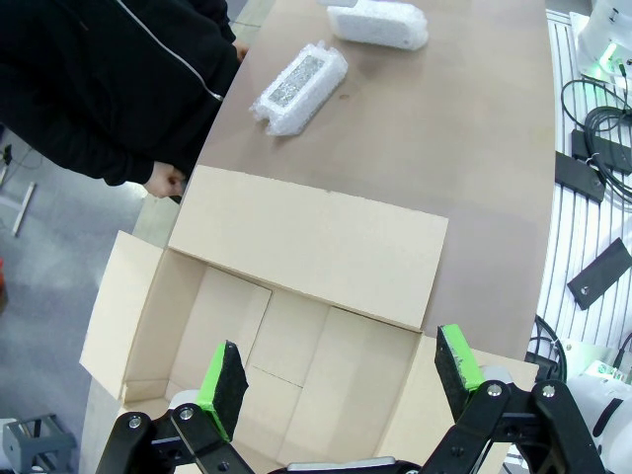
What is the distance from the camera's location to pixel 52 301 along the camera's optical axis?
1.920 m

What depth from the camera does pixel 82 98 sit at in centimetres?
53.1

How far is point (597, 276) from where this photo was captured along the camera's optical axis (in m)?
0.494

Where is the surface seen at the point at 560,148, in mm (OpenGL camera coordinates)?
(489, 184, -581)

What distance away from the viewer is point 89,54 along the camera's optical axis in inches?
19.08

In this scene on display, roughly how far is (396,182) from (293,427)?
1.252ft

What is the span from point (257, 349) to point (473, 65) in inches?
22.83

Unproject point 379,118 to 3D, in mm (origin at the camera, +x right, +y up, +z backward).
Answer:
(103, 196, -544)

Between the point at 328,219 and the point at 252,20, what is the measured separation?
2138 millimetres

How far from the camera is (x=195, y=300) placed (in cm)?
54.5

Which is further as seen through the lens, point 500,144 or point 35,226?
point 35,226

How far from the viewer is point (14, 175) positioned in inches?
98.10

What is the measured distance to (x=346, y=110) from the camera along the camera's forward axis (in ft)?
1.852

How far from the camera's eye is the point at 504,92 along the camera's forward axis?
49.5 cm

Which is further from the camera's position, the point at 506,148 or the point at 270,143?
the point at 270,143

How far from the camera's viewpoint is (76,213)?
2043 millimetres

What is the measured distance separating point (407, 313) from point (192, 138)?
25.52 inches

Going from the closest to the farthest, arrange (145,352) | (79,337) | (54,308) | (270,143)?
(145,352), (270,143), (79,337), (54,308)

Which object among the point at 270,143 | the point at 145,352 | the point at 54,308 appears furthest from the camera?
the point at 54,308

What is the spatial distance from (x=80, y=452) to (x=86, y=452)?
0.075 meters

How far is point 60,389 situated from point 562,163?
8.646ft

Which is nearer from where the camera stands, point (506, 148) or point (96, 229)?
point (506, 148)

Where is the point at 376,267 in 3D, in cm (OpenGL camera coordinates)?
(6.5, -2.9, -37.8)
